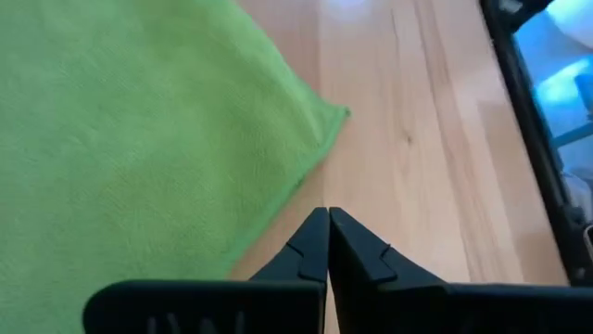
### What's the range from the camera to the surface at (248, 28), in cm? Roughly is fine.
Looks like 19 cm.

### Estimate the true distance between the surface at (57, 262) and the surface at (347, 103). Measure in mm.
Estimated: 167 mm.

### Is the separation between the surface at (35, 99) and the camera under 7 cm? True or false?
False.

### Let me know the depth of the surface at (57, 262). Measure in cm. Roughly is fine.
Estimated at 11 cm.

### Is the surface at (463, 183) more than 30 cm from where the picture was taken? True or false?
False.

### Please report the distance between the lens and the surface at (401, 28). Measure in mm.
Roughly 246 mm from the viewpoint.

